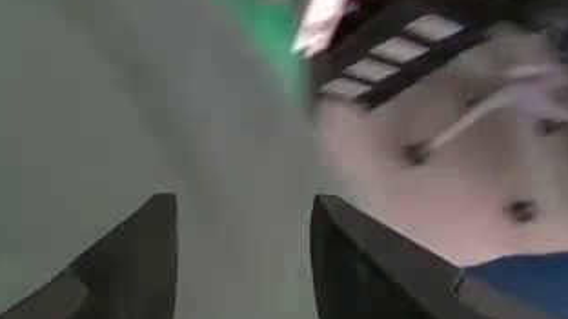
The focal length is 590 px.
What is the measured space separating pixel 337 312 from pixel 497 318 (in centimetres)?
2.9

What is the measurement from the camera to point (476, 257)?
1.669 m

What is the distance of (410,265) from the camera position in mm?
81

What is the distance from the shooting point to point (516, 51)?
1.748 metres

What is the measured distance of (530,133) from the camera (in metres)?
1.975

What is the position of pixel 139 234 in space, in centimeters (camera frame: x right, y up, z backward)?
(-2.1, -1.1, -8.5)

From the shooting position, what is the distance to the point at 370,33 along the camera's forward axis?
0.593 m

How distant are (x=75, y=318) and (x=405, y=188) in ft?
5.254

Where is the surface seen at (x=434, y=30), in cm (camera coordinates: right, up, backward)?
(14.0, 12.5, -59.3)

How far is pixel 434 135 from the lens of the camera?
1.749m

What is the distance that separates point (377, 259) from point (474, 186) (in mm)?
1765

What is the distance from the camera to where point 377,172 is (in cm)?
159.8

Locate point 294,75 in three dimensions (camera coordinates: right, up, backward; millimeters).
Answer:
(6, 62, -439)

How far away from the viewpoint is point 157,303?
0.269ft

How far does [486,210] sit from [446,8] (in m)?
1.286

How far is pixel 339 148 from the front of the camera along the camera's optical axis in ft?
5.099

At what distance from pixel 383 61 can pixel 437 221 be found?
42.56 inches

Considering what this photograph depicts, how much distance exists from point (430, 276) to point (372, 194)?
149.5 cm
